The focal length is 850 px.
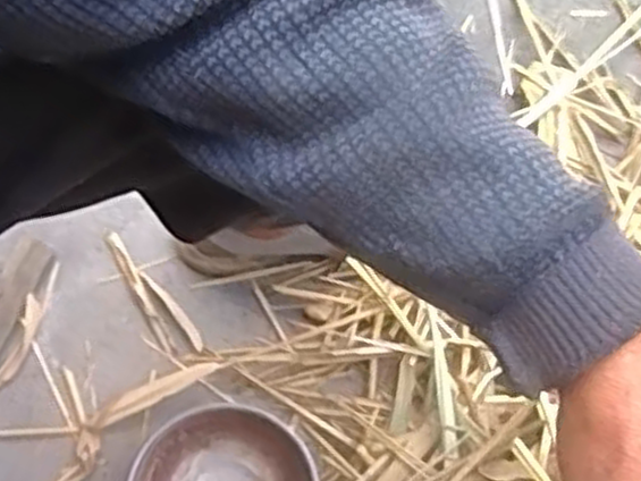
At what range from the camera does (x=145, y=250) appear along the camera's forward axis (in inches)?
34.01

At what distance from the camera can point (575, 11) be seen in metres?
0.939

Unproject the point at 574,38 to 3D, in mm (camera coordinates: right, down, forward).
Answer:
(274, -218, 923)

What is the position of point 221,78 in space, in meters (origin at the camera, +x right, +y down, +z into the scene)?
(-0.034, -0.056, 0.303)

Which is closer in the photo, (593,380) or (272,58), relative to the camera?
(593,380)

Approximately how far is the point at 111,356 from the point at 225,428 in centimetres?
13.9

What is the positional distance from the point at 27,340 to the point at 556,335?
665 millimetres

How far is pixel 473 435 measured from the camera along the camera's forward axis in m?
0.712

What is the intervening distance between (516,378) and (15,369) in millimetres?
649

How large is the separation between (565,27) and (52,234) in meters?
0.583

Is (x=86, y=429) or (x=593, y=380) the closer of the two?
(x=593, y=380)

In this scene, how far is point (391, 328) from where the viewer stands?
2.647 feet

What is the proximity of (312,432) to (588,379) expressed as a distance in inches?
21.65

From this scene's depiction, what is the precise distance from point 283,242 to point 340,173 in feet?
1.591

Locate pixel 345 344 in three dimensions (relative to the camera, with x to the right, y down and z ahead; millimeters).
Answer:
(24, 99, 809)

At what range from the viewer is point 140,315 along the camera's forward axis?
0.840 m

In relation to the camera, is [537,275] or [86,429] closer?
[537,275]

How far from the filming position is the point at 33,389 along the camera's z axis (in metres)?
0.823

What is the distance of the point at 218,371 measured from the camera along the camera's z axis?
82.0 centimetres

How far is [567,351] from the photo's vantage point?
27.3 centimetres

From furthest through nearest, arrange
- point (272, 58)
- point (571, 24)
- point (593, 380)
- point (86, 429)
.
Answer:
point (571, 24), point (86, 429), point (272, 58), point (593, 380)

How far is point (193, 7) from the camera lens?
0.971 feet

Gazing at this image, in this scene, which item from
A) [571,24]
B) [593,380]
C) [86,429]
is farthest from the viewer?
[571,24]
